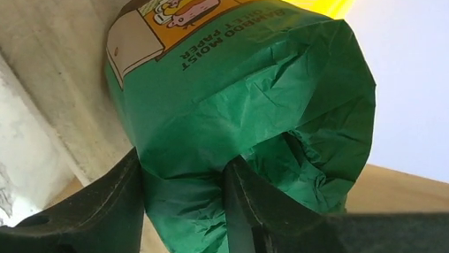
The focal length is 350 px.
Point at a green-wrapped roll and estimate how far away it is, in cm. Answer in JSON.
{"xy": [248, 78], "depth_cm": 11.3}
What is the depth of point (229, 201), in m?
0.111
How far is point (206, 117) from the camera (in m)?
0.114
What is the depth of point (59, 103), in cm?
18.9
